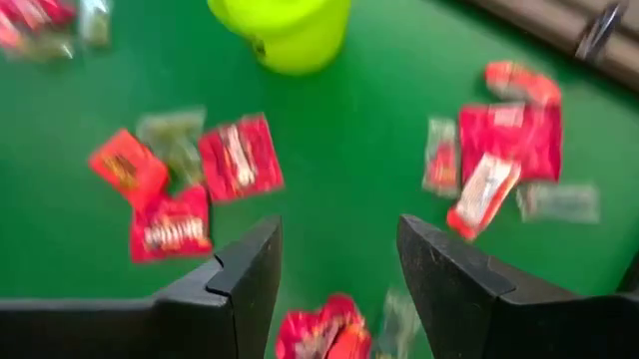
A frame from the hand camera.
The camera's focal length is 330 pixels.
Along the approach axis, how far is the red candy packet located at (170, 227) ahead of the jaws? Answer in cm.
17.8
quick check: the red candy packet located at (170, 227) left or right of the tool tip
left
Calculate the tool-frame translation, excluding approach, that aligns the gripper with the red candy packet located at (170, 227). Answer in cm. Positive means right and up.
-15.1, -9.9
